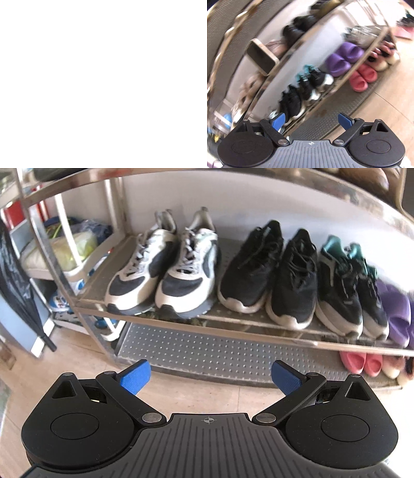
1. How far from the camera would you say the point at (231, 90) is? Tell me briefly.
Close to 55.4 cm.
2. What's the depth of the phone @ (262, 56) in this frame? Tell me briefly.
Somewhere near 31.2 cm.
3. Can you tell how far the point at (349, 58) is from the camera? Answer in a sentence.
The point at (349, 58) sits about 41.5 cm away.
4. I want to know how far the point at (307, 103) is from the camera. Answer in a sentence.
That's 47.1 cm.
5. Let me know the depth of the point at (239, 80). Tell me briefly.
54.9 cm from the camera.
6. Which lies at the greater depth: the point at (261, 157) or the point at (349, 12)? Tell me briefly.
The point at (349, 12), I'd say.
7. Measure the straight-line distance from the phone @ (262, 56) to the point at (239, 80). Tell me briefly.
Close to 43.3 cm.
8. The point at (349, 58) from the point at (261, 157), distance? Tell me briefly.
approx 46.8 cm
